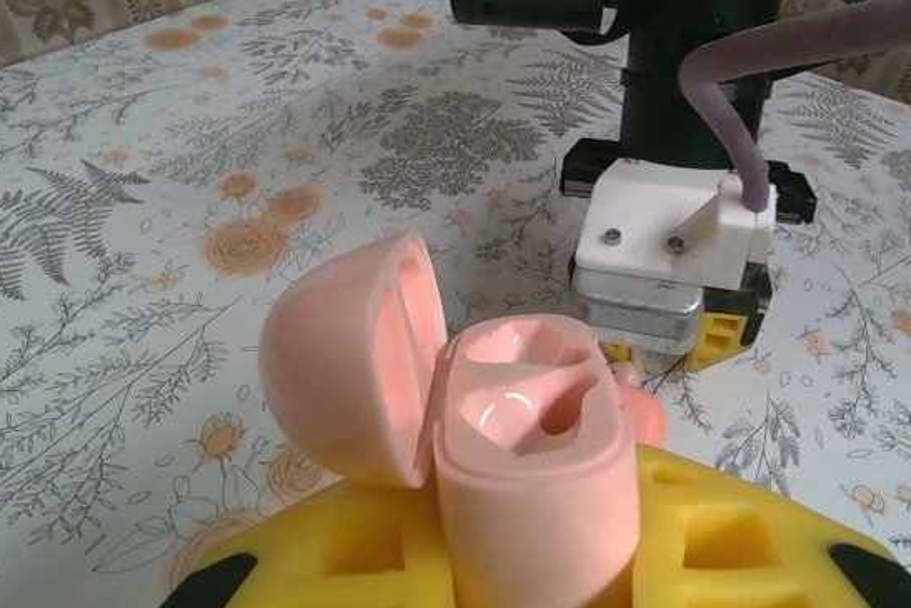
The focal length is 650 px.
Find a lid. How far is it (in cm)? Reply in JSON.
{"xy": [352, 342], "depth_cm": 5.9}
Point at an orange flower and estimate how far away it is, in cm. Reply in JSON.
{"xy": [293, 205], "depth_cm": 38.2}
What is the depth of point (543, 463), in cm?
5.8
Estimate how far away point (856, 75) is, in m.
0.66
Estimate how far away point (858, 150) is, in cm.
51.4
